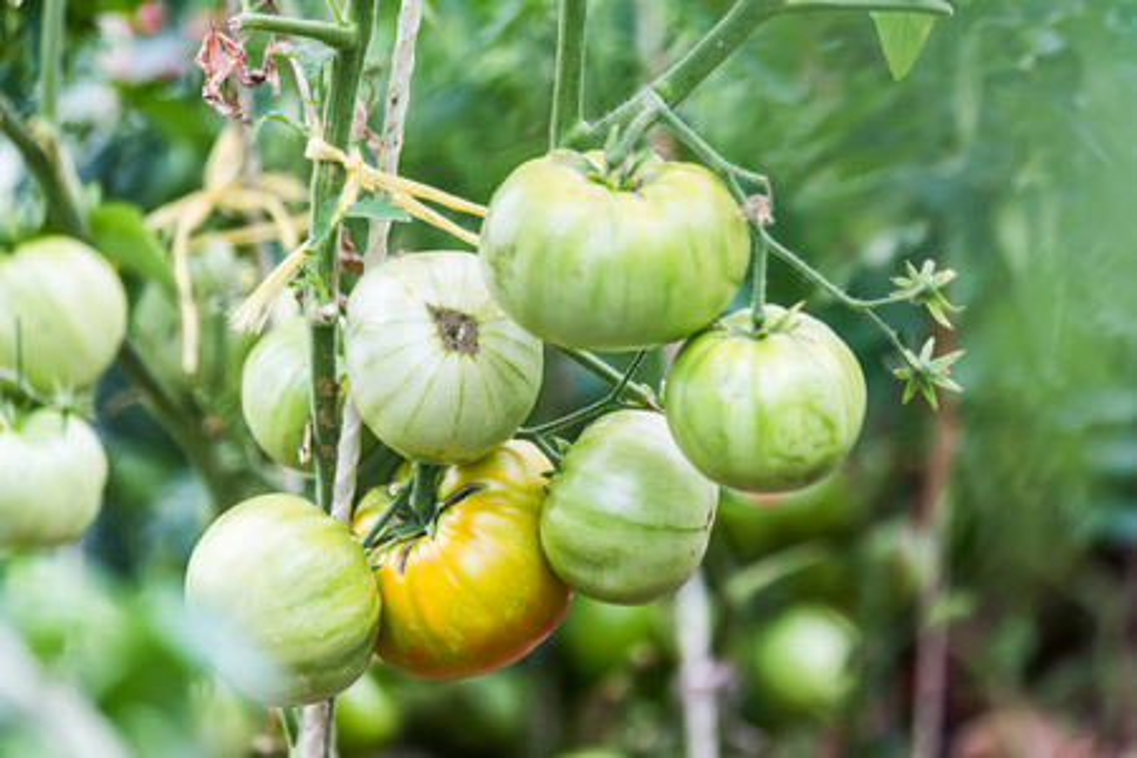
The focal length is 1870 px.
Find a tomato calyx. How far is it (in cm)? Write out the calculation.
Pixel: (610, 170)
Edges: (557, 160), (648, 175)
Size in the image = √((648 - 557)² + (175 - 160)²) = 92 px
Actual size ≈ 2.8 cm
Depth = focal length × actual size / size in the image = 1870 × 2.8 / 92 = 56.9 cm
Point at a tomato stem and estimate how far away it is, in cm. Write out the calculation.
Pixel: (615, 377)
Edges: (559, 349), (660, 408)
Size in the image = √((660 - 559)² + (408 - 349)²) = 117 px
Actual size ≈ 4.2 cm
Depth = focal length × actual size / size in the image = 1870 × 4.2 / 117 = 67.1 cm
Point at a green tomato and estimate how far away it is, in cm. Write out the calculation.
Pixel: (612, 251)
Edges: (481, 248), (749, 253)
Size in the image = √((749 - 481)² + (253 - 248)²) = 268 px
Actual size ≈ 8.0 cm
Depth = focal length × actual size / size in the image = 1870 × 8.0 / 268 = 55.8 cm
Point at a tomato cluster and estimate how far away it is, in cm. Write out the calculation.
Pixel: (471, 405)
Edges: (218, 648), (749, 253)
Size in the image = √((749 - 218)² + (648 - 253)²) = 662 px
Actual size ≈ 21.6 cm
Depth = focal length × actual size / size in the image = 1870 × 21.6 / 662 = 61.0 cm
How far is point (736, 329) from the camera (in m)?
0.59
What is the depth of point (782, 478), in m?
0.58
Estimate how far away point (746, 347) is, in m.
0.58
